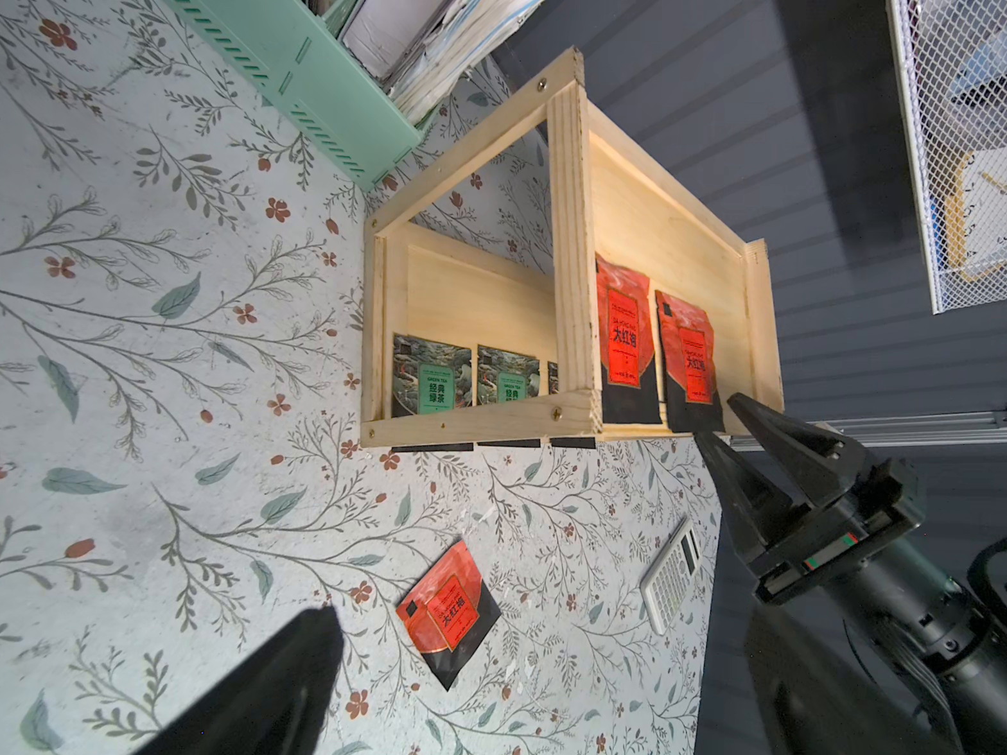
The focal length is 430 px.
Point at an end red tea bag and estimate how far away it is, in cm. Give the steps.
Location: (686, 332)
Edge pixels: (684, 302), (696, 431)
Span in the image = √((696 − 684)² + (431 − 302)²) = 130 px
Actual span ≈ 8.6 cm
Depth = focal length × actual span / span in the image = 430 × 8.6 / 130 = 28.4 cm
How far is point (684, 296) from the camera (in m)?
0.318
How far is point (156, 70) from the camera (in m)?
0.280
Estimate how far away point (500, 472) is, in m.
0.449
